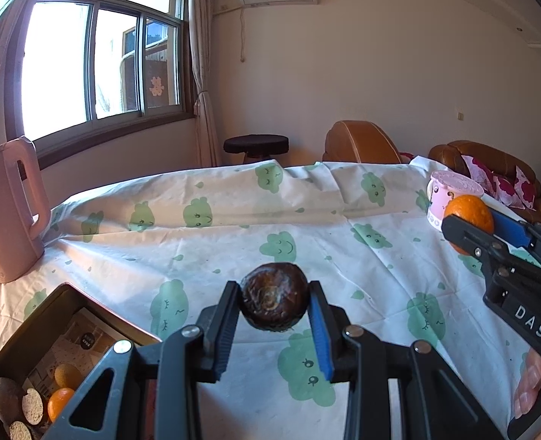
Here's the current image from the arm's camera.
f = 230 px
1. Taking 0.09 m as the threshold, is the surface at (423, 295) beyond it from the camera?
yes
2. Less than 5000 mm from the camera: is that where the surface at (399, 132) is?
yes
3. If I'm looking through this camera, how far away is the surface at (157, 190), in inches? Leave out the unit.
13.2
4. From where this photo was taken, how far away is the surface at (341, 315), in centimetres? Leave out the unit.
8.9
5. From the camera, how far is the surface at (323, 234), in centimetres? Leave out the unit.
30.0
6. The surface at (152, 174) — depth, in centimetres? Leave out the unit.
158.6
